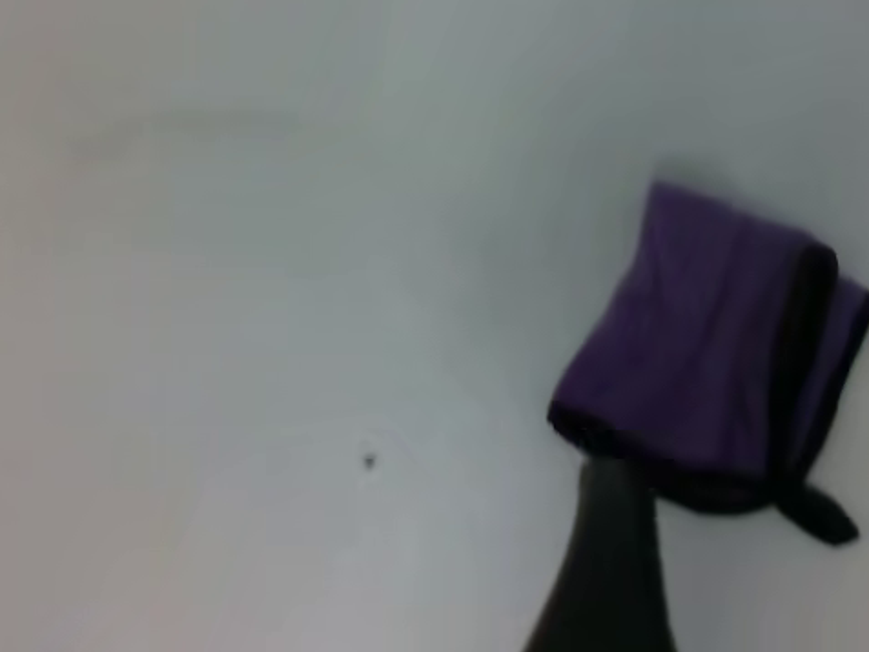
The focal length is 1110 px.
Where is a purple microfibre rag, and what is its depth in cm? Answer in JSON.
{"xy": [707, 379], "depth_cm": 43.6}
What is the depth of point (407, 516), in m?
0.45
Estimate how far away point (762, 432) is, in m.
0.43
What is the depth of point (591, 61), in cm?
43.7
